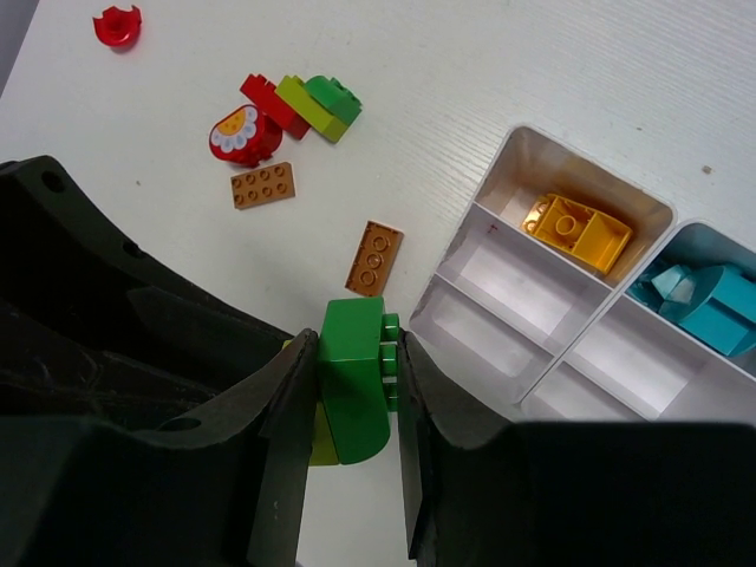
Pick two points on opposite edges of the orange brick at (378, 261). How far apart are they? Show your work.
Physical size: about 3.2 cm
Edges: (357, 254), (390, 266)
Size in the image = sqrt((390 - 357)^2 + (266 - 254)^2) = 35 px
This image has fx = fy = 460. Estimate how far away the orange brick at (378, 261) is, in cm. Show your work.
Depth = focal length * physical size / size in the image = 460 * 3.2 / 35 = 42.1 cm
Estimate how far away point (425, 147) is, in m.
0.399
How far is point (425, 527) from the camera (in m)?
0.064
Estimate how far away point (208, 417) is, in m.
0.080
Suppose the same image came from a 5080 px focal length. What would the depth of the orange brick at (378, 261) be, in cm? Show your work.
Depth = focal length * physical size / size in the image = 5080 * 3.2 / 35 = 464.5 cm
